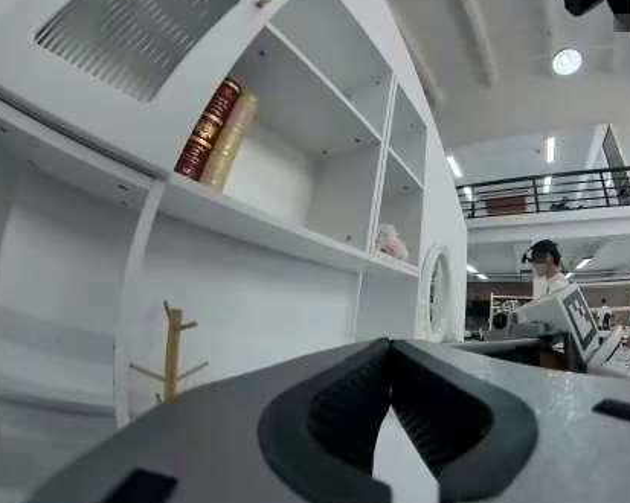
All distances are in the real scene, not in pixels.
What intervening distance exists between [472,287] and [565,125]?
5721mm

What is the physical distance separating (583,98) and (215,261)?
6109 millimetres

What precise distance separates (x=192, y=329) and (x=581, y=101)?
20.427 ft

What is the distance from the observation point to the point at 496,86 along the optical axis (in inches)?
123.46

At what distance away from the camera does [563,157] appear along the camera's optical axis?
2978mm

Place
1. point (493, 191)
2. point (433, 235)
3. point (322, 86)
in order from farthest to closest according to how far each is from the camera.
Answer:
point (493, 191), point (433, 235), point (322, 86)

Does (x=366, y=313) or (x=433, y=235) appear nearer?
(x=366, y=313)

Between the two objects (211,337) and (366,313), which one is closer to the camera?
(211,337)

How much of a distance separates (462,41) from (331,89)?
4.96 m

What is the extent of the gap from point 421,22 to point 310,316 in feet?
16.65

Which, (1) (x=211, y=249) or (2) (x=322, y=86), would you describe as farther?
(1) (x=211, y=249)

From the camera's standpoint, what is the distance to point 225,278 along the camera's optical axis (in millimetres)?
535

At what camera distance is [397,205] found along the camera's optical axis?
77.1 cm

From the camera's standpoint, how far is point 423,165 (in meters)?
0.74

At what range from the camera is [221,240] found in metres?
0.53

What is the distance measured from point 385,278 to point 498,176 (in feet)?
20.61

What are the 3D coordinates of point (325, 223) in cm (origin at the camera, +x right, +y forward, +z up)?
(2.7, 61.6, 7.5)

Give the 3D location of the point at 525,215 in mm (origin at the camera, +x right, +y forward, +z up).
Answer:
(3501, 2778, 560)

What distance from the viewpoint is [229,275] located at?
0.54 meters

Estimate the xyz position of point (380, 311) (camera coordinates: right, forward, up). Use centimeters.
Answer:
(21.4, 74.9, -20.9)

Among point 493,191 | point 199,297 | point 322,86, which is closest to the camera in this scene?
point 322,86

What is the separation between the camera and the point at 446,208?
163.5 centimetres

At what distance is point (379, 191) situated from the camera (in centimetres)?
53.5
